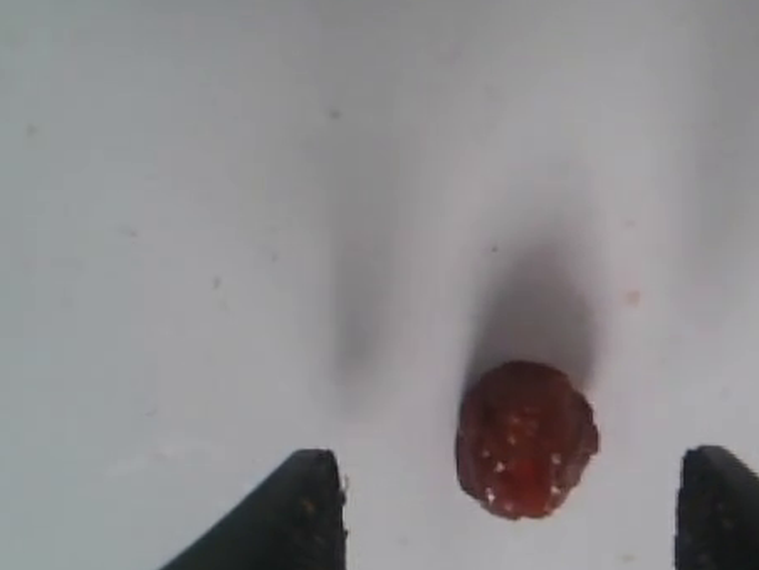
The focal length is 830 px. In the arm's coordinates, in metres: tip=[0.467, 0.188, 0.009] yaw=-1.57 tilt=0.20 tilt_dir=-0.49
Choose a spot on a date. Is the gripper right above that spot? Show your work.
Date: pixel (524, 438)
Going straight down, the gripper lands at: (512, 499)
Gap right in the image ≈ 0.002 m
Gap up in the image ≈ 0.009 m
Image right, in the arm's axes = (cos(yaw), sin(yaw)) = (cos(-1.57), sin(-1.57)) = (0.001, -1.000)
Image up, in the arm's axes = (-sin(yaw), cos(yaw)) = (1.000, 0.001)
Move = gap right × image right + gap up × image up = 0.002 × (0.001, -1.000) + 0.009 × (1.000, 0.001) = (0.009, -0.002) m
New position = tip + move = (0.467, 0.188) + (0.009, -0.002) = (0.476, 0.186) m
Length of the move = √(0.009² + (-0.002)²) = 0.009 m
Lined up (within 0.02 m)? 0.009 < 0.02, so yes
